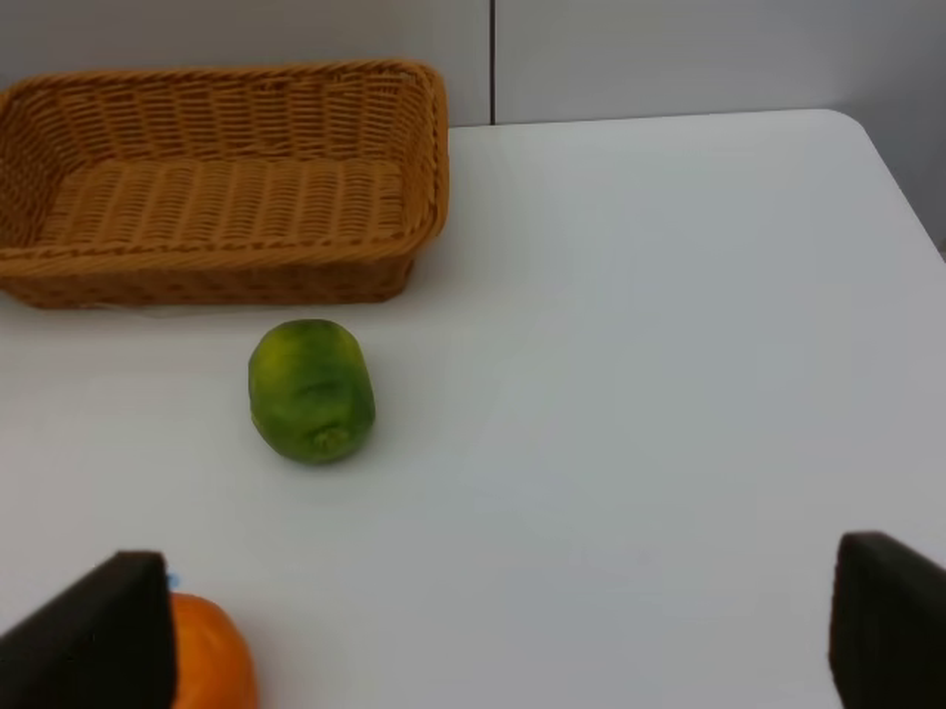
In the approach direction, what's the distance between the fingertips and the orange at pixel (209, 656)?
Approx. 17.2 centimeters.
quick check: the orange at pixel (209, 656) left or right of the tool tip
It's left for the orange at pixel (209, 656).
